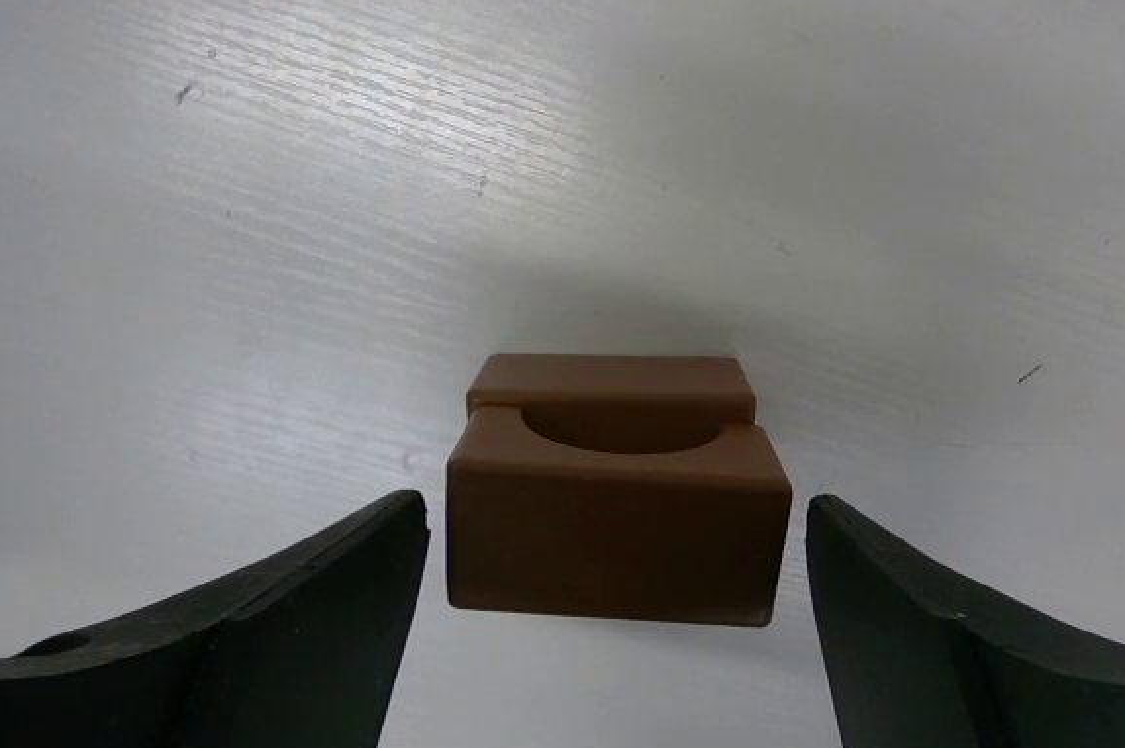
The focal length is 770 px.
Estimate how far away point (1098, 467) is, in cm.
19.6
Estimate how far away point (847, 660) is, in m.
0.119
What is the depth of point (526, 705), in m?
0.218
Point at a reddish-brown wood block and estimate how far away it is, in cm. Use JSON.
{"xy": [618, 486], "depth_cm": 13.0}
